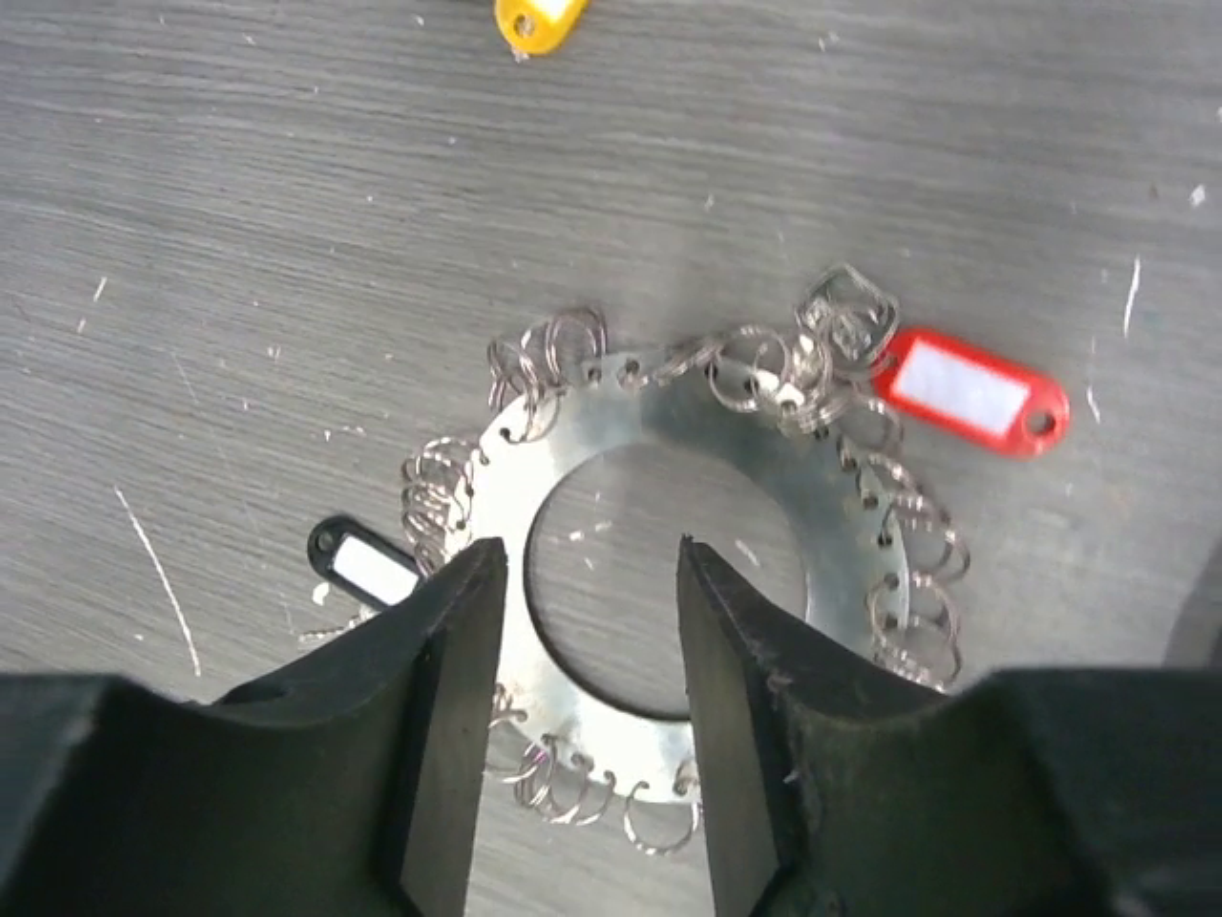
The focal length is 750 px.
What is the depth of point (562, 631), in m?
0.239
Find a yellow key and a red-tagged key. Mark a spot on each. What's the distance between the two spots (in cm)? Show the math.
Yellow key: at (545, 33), depth ≈ 20.4 cm
Red-tagged key: at (1003, 405), depth ≈ 18.8 cm
Difference across the image ≈ 15.6 cm
Depth difference = 20.4 − 18.8 = 1.6 cm
Distance = √(difference across the image² + depth difference²) = √(15.6² + 1.6²) = 15.7 cm
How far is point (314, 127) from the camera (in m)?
0.234
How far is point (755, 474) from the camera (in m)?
0.212
